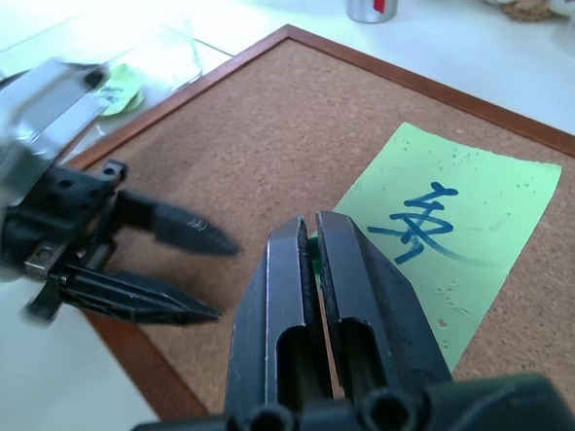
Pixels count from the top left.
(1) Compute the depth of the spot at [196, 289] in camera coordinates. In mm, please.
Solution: 212 millimeters
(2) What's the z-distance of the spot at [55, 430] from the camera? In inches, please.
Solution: 7.1 inches
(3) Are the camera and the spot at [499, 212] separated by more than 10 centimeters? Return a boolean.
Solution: true
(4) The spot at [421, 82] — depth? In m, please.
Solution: 0.319 meters
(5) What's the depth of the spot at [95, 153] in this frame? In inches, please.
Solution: 11.1 inches
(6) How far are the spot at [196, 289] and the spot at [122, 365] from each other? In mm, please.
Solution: 52 millimeters
